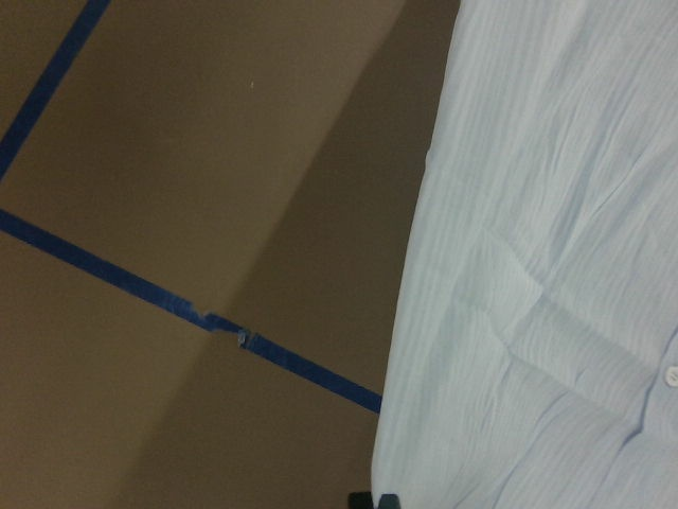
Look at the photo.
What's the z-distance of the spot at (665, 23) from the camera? 30.1 centimetres
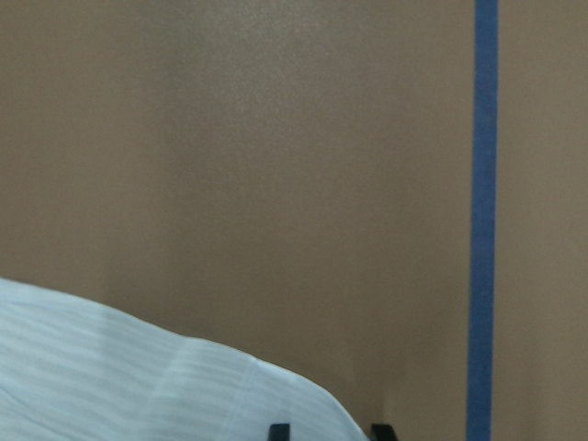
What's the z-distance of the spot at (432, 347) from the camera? 16.5 centimetres
